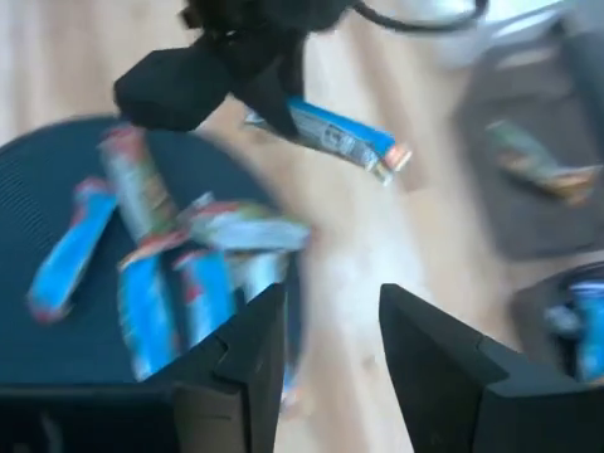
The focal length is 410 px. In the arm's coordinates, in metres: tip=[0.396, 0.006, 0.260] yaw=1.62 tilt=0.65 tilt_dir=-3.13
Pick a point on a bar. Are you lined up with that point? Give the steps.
Bar: pixel (335, 134)
Going straight down, the gripper lands at: (300, 334)
Gap right in the image ≈ 0.019 m
Gap up in the image ≈ 0.127 m
Image right, in the arm's axes = (cos(yaw), sin(yaw)) = (cos(1.62), sin(1.62)) = (-0.049, 0.999)
Image up, in the arm's axes = (-sin(yaw), cos(yaw)) = (-0.999, -0.049)
Move = gap right × image right + gap up × image up = 0.019 × (-0.049, 0.999) + 0.127 × (-0.999, -0.049) = (-0.128, 0.013) m
Goal = tip + move = (0.396, 0.006) + (-0.128, 0.013) = (0.268, 0.019) m
Distance to move = √((-0.128)² + 0.013²) = 0.129 m
Lined up (within 0.02 m)? 0.129 ≥ 0.02, so no
